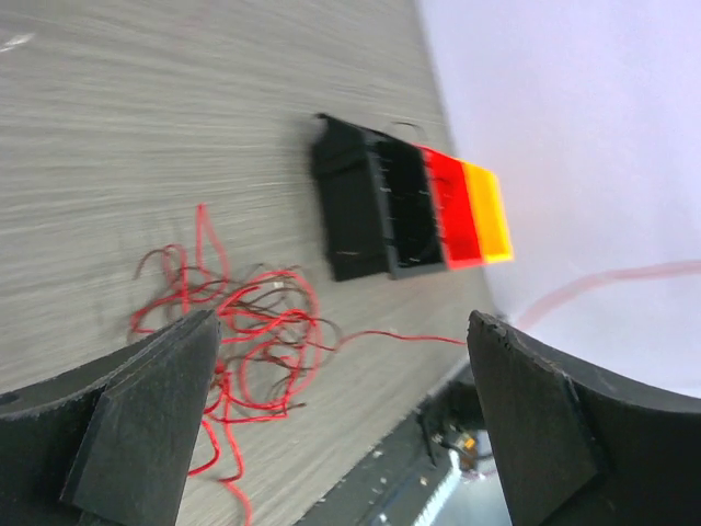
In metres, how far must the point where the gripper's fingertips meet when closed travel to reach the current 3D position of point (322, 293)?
0.28

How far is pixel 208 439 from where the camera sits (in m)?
0.30

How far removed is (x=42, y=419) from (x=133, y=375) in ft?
0.09

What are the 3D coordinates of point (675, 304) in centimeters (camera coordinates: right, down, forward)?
(51.6, 6.1, 67.8)

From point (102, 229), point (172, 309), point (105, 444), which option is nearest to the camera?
point (105, 444)

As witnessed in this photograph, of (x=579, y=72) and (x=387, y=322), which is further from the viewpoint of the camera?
(x=579, y=72)

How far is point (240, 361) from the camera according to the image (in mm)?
335

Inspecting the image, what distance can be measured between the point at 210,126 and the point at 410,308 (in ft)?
1.08

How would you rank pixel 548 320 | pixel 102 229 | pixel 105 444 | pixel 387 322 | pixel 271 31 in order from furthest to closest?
pixel 548 320
pixel 387 322
pixel 271 31
pixel 102 229
pixel 105 444

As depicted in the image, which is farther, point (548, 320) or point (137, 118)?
point (548, 320)

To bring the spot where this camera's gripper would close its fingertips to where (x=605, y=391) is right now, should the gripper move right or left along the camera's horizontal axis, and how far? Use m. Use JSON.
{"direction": "right", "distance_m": 0.049}

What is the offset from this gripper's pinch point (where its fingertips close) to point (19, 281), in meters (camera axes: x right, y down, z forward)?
(-0.177, -0.010, 0.081)

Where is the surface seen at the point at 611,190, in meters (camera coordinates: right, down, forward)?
(0.427, -0.124, 0.699)

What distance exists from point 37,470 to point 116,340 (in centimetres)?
22.7

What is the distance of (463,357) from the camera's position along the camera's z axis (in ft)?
2.16

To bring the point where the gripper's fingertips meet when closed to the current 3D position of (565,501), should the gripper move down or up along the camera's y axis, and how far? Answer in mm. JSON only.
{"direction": "down", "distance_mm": 28}

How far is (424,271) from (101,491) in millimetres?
383

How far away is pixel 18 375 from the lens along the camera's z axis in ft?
0.73

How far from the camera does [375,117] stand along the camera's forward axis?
0.58 metres

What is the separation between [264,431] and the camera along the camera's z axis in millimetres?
341

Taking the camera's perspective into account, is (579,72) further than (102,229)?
Yes

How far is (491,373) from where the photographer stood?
12.5cm

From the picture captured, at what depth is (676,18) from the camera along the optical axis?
0.62 metres

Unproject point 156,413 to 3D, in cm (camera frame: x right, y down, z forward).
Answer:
(-4.6, 3.5, 10.0)

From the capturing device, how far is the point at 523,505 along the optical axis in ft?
0.34

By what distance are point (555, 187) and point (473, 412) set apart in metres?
0.42
